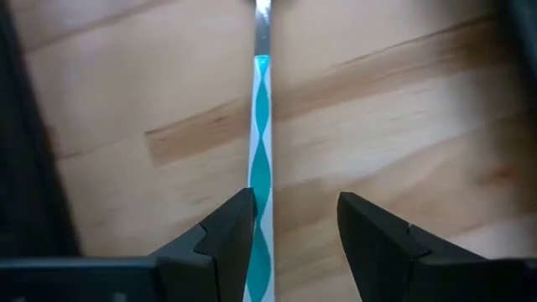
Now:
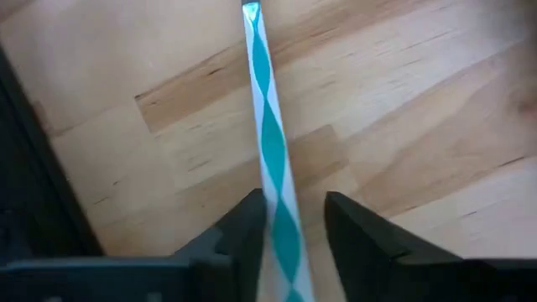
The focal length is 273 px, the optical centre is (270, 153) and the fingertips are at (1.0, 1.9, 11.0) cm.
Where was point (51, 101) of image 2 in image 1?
[65, 127]
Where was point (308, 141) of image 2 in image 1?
[294, 192]
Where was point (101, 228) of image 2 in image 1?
[93, 249]
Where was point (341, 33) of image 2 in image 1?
[337, 101]
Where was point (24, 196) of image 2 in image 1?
[25, 213]
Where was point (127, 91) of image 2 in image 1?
[138, 127]
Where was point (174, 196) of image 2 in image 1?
[166, 228]
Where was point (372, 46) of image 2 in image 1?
[363, 115]
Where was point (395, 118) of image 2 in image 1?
[374, 179]
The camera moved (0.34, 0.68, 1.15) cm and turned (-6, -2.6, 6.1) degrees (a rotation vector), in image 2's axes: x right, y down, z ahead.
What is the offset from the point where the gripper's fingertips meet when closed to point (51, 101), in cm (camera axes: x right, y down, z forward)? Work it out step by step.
Same point in image 1: (65, 127)
Lens distortion: small
With the camera's turn undone = (65, 127) rotated by (6, 2.6, -6.1) degrees = (79, 120)
Parallax in x = 79 − 51 = 28 px
Pixels from centre = 79 − 270 = -191 px
Depth = (focal length × move right − pixels from centre × move ahead) / parallax = (273 × 0.34 − (-191) × 1.15) / 28 = (92.82 − (-219.65)) / 28 = 312.47 / 28 = 11.2 cm
Right of the camera = (x − centre x) × depth / focal length = (51 − 270) × 11.2 / 273 = -9.0 cm
Down from the camera = (y − centre y) × depth / focal length = (101 − 153) × 11.2 / 273 = -2.1 cm
From the fingertips = (right, down, depth) − fingertips = (-9.0, -2.1, 11.2) − (1.0, 1.9, 11.0) = (-10.0, -4.0, 0.2) cm
Between the fingers? no
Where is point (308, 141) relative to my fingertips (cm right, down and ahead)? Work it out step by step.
Same point in image 1: (294, 192)
Lens distortion: small
With the camera's turn undone = (294, 192) rotated by (6, 2.6, -6.1) degrees = (309, 160)
Parallax in y = 160 − 141 = 19 px
Pixels from centre = 160 − 153 = 7 px
Depth = (focal length × move down − pixels from centre × move ahead) / parallax = (273 × 0.68 − 7 × 1.15) / 19 = (185.64 − 8.05) / 19 = 177.59 / 19 = 9.3 cm
Right of the camera = (x − centre x) × depth / focal length = (308 − 270) × 9.3 / 273 = 1.3 cm
Down from the camera = (y − centre y) × depth / focal length = (141 − 153) × 9.3 / 273 = -0.4 cm
From the fingertips = (right, down, depth) − fingertips = (1.3, -0.4, 9.3) − (1.0, 1.9, 11.0) = (0.3, -2.3, -1.7) cm
Between the fingers? no
